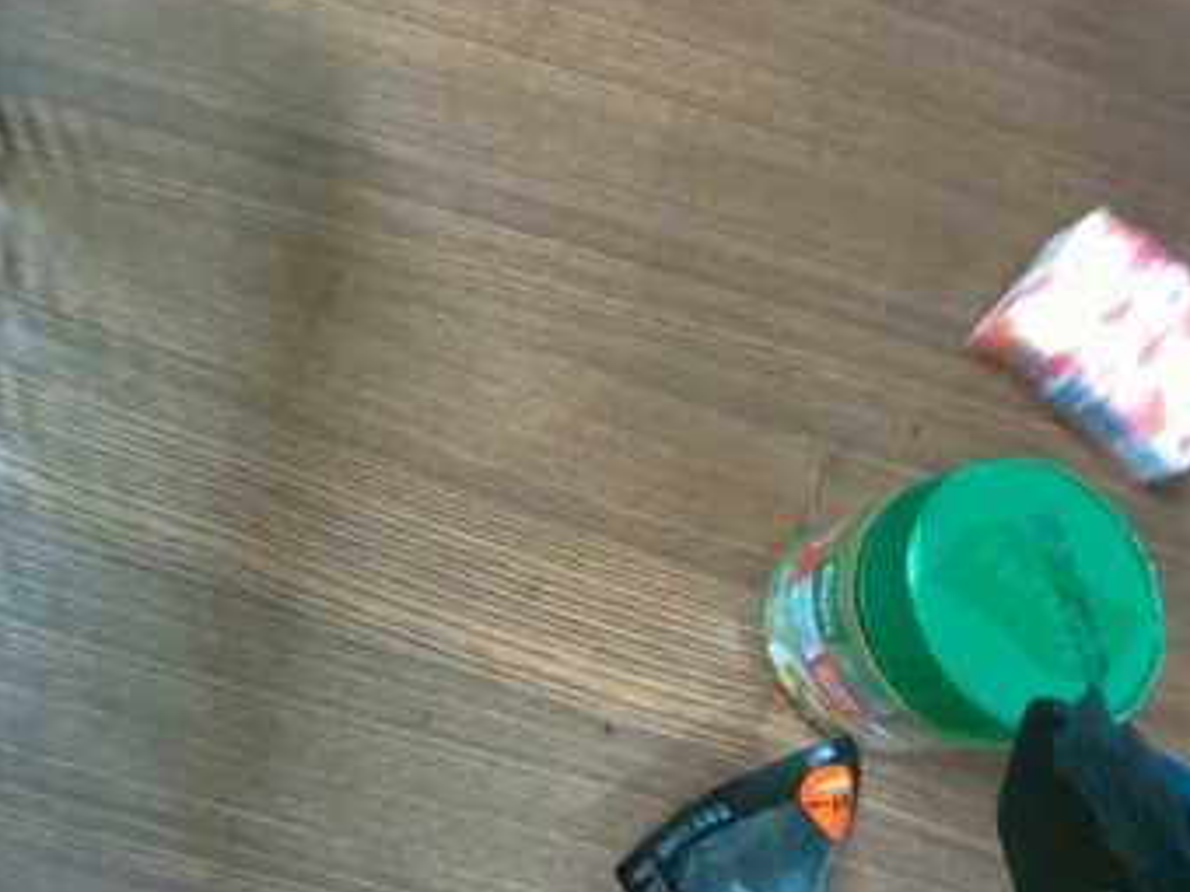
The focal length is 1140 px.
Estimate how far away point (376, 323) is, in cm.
35.7
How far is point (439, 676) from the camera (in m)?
0.32
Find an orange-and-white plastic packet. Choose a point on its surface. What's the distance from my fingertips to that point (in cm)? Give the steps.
Where the fingertips would meet: at (428, 764), depth ≈ 9.5 cm
Orange-and-white plastic packet: at (1111, 327), depth ≈ 36.3 cm
Ahead = object depth - fingertip depth = 36.3 - 9.5 = 26.8 cm
Right of the fingertips ≈ 21.7 cm
Down from the fingertips ≈ -4.5 cm
Distance = sqrt(ahead^2 + right^2 + down^2) = sqrt(26.8^2 + 21.7^2 + (-4.5)^2) = 34.8 cm
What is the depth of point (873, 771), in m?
0.33
